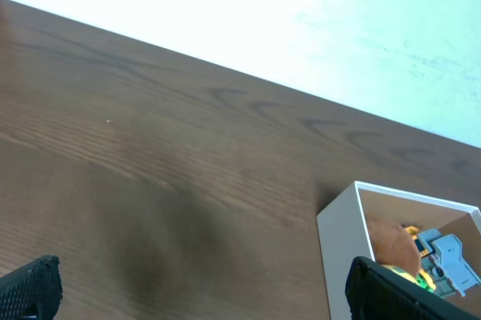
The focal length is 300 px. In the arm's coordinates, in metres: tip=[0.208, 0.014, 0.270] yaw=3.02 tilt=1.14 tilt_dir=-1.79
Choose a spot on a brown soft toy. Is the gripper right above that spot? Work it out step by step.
Brown soft toy: at (392, 241)
Where the gripper would land: below the picture
Offset right in the picture ≈ 0.282 m
Offset up in the picture ≈ 0.122 m
Picture right, in the arm's axes = (cos(yaw), sin(yaw)) = (cos(3.02), sin(3.02)) = (-0.993, 0.121)
Picture up, in the arm's axes = (-sin(yaw), cos(yaw)) = (-0.121, -0.993)
Move = offset right × picture right + offset up × picture up = 0.282 × (-0.993, 0.121) + 0.122 × (-0.121, -0.993) = (-0.295, -0.087) m
Target = tip + move = (0.208, 0.014) + (-0.295, -0.087) = (-0.087, -0.073) m
Length of the move = √((-0.295)² + (-0.087)²) = 0.308 m
Lined up (within 0.02 m)? 0.308 ≥ 0.02, so no
